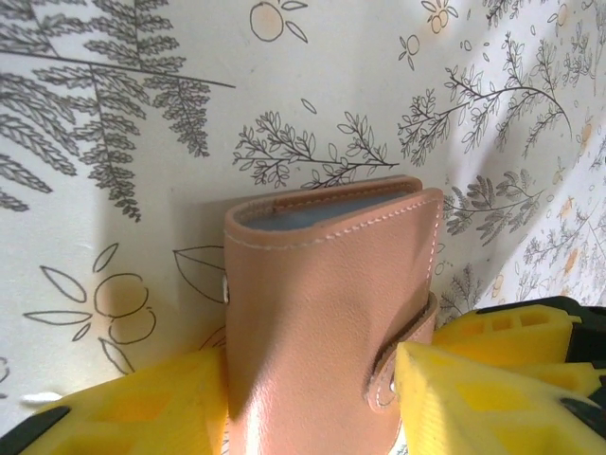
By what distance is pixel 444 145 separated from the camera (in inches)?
5.36

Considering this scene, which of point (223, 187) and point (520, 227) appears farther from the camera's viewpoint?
point (520, 227)

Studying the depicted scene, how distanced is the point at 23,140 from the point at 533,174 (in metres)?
0.22

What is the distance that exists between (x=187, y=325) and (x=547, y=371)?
112mm

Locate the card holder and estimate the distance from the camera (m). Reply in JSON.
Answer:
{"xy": [322, 303], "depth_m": 0.080}

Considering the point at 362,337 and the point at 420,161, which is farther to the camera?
the point at 420,161

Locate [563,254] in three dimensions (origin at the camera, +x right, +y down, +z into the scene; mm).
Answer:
(190, 19, 270)

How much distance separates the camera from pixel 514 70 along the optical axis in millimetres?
154

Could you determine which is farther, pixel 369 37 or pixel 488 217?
pixel 488 217

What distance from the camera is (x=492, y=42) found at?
0.14 metres

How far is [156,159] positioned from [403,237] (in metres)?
0.06

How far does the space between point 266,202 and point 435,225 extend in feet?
0.16

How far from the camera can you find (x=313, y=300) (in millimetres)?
79

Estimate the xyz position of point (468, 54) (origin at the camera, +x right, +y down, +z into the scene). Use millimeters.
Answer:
(58, -62, 130)

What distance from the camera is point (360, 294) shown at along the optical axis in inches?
3.41

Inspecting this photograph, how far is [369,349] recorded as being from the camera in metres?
0.10

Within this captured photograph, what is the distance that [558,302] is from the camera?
0.15 meters

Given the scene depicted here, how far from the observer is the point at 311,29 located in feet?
0.29
